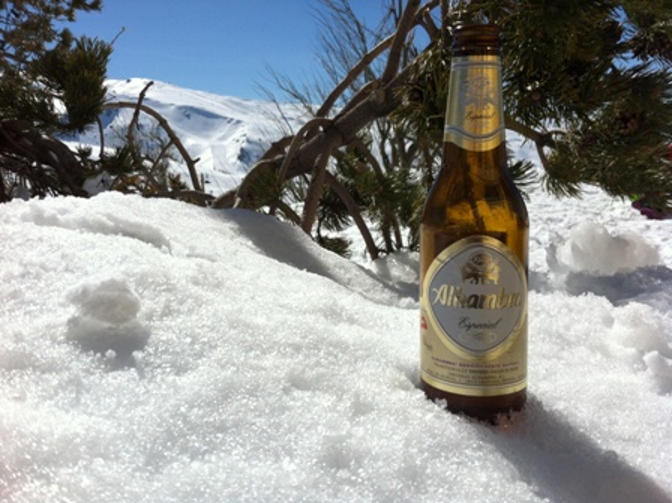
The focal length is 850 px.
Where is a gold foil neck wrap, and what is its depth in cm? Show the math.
Position in the image: (474, 104)
Edge pixels: (474, 150), (476, 56)
Apparent size = √((476 - 474)² + (150 - 56)²) = 94 px
Physical size ≈ 5.4 cm
Distance = focal length · physical size / apparent size = 850 · 5.4 / 94 = 48.8 cm
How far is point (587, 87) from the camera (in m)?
0.650
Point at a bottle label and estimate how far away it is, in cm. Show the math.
Position in the image: (474, 320)
Edge pixels: (474, 395), (476, 236)
Apparent size = √((476 - 474)² + (395 - 236)²) = 159 px
Physical size ≈ 8.8 cm
Distance = focal length · physical size / apparent size = 850 · 8.8 / 159 = 47.0 cm
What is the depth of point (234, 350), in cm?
46.4
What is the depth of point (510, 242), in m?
0.485
